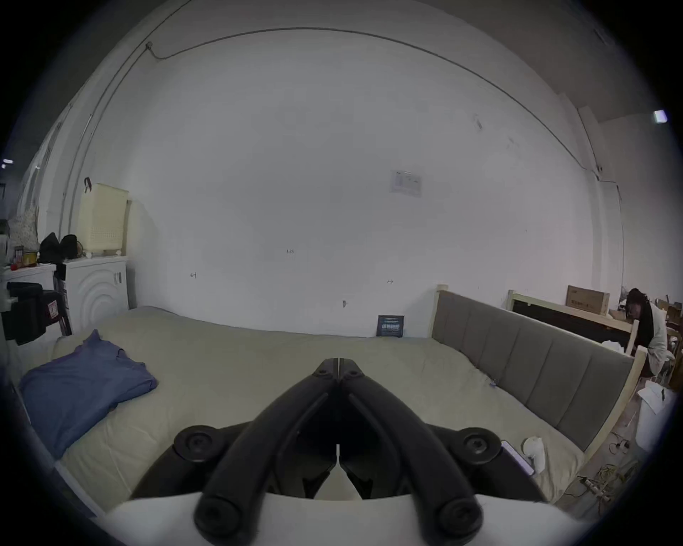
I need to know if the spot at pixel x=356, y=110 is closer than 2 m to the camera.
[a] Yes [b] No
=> [a]
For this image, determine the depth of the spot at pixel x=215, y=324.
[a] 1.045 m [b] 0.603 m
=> [a]
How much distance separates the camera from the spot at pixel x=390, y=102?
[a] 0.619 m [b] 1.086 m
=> [b]
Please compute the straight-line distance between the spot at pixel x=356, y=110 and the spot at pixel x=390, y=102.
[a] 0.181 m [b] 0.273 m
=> [b]
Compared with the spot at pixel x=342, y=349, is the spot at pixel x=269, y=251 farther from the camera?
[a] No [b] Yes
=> [b]
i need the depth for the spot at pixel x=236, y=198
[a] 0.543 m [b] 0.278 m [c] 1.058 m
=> [c]
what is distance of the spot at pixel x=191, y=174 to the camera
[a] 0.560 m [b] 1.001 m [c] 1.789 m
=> [b]
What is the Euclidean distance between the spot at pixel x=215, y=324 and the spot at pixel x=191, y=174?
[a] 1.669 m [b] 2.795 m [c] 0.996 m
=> [c]
